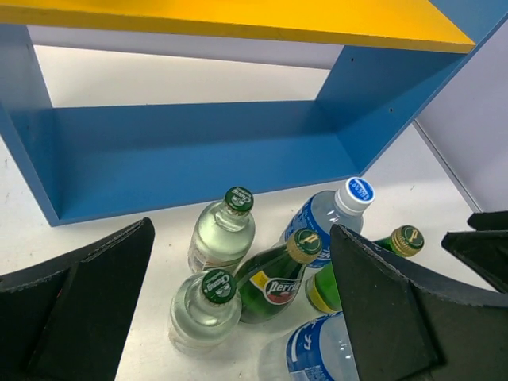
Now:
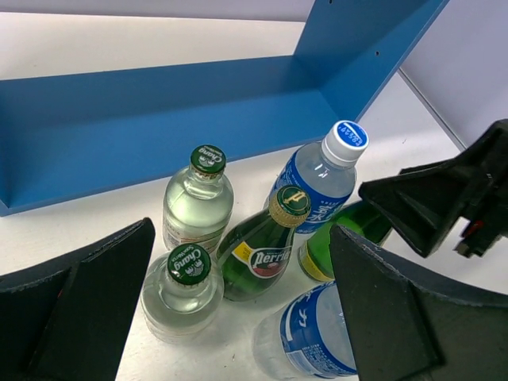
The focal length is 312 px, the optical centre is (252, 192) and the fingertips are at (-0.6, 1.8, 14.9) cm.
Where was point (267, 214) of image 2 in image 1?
[284, 250]
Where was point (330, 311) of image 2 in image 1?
[331, 338]
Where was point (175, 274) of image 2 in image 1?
[206, 293]
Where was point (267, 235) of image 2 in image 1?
[282, 267]
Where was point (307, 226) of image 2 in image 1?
[317, 262]
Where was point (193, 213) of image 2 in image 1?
[219, 241]
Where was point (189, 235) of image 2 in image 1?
[213, 260]
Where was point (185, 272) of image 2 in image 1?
[215, 293]
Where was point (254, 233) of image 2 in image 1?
[271, 264]
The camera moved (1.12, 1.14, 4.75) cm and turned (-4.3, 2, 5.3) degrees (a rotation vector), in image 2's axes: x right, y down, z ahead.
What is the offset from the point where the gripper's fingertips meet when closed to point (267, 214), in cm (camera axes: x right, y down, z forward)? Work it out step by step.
In image 1: (284, 250)
Lens distortion: small
Without the rotation = (284, 250) rotated by (4.3, -2, -5.3) degrees = (277, 223)
Parallax in x = 277 − 267 = 10 px
Pixels from centre = 277 − 252 = 25 px
Depth = (focal length × move right − pixels from centre × move ahead) ÷ parallax = (312 × 1.12 − 25 × 4.75) ÷ 10 = (349.44 − 118.75) ÷ 10 = 230.69 ÷ 10 = 23.1 cm
Right of the camera = (x − centre x) × depth ÷ focal length = (267 − 252) × 23.1 ÷ 312 = 1.1 cm
Down from the camera = (y − centre y) × depth ÷ focal length = (214 − 192) × 23.1 ÷ 312 = 1.6 cm
From the fingertips = (right, down, depth) − fingertips = (1.1, 1.6, 23.1) − (-0.6, 1.8, 14.9) = (1.7, -0.2, 8.2) cm
Between the fingers? no
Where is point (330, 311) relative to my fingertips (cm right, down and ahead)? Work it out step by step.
In image 1: (331, 338)
Lens distortion: small
Without the rotation = (331, 338) rotated by (4.3, -2, -5.3) degrees = (329, 302)
Parallax in y = 302 − 311 = -9 px, too small to triangulate
Depth by eye ≈ 20.2 cm
Right of the camera = (x − centre x) × depth ÷ focal length = (330 − 252) × 20.2 ÷ 312 = 5.0 cm
Down from the camera = (y − centre y) × depth ÷ focal length = (311 − 192) × 20.2 ÷ 312 = 7.7 cm
From the fingertips = (right, down, depth) − fingertips = (5.0, 7.7, 20.2) − (-0.6, 1.8, 14.9) = (5.6, 5.9, 5.3) cm
Between the fingers? no
